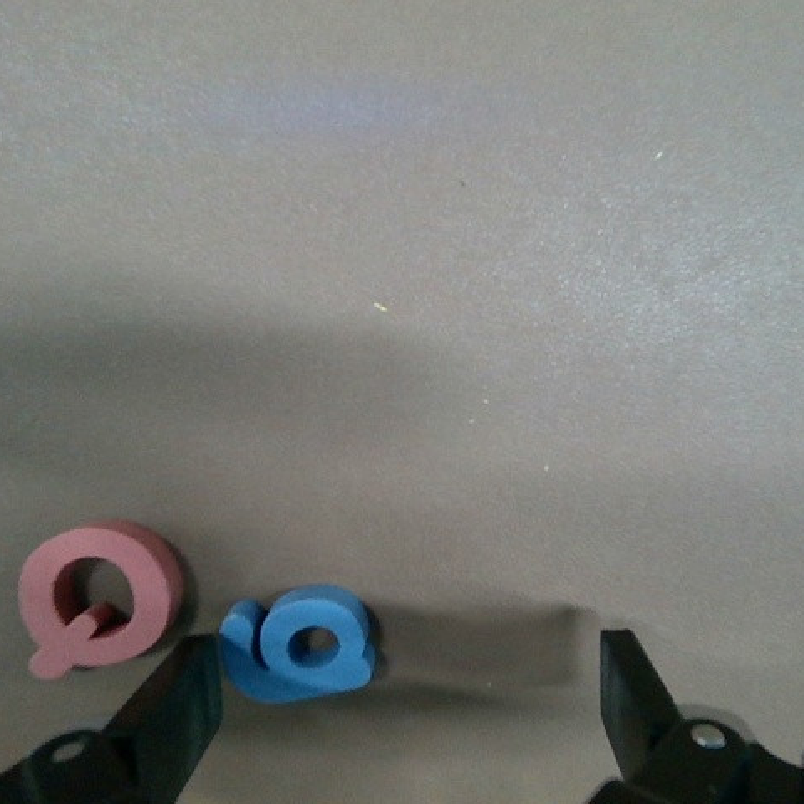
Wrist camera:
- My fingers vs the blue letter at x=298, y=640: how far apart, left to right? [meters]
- Left: 0.025 meters
